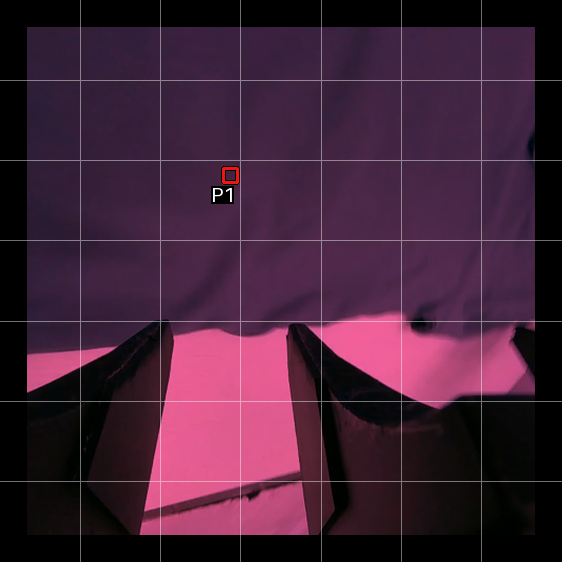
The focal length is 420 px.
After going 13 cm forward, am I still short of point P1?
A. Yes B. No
B
